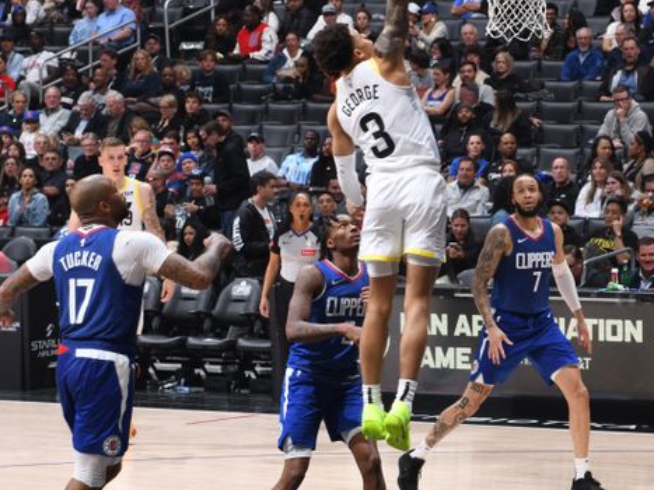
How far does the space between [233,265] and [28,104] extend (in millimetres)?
6091

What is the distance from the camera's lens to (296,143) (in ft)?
66.0

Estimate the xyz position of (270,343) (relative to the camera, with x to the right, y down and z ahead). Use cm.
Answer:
(-48, 85, 1621)

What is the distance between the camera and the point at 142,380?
17.5 m

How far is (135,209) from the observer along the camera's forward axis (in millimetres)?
13171

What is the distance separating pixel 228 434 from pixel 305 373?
17.9ft

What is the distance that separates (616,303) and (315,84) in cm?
707

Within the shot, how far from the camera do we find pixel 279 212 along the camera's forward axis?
17617mm

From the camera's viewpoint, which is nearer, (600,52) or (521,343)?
(521,343)

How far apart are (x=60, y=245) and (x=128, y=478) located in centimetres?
433

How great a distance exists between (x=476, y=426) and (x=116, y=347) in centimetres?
717

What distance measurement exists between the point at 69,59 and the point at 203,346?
24.6ft

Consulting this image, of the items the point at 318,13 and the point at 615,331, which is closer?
the point at 615,331

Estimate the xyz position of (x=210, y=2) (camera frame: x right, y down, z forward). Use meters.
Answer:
(-1.47, -3.08, 23.95)

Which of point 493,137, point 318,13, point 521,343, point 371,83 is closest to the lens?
point 371,83

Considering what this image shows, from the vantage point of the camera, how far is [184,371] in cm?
1733

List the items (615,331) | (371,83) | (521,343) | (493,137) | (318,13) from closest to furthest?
(371,83)
(521,343)
(615,331)
(493,137)
(318,13)

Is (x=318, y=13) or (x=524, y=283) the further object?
(x=318, y=13)

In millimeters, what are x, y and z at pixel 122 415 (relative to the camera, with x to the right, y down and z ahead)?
(-897, 746, 8318)

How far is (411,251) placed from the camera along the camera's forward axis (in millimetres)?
8410

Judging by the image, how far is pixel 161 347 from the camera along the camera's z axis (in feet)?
55.8

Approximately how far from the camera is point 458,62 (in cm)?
2011

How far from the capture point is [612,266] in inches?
629
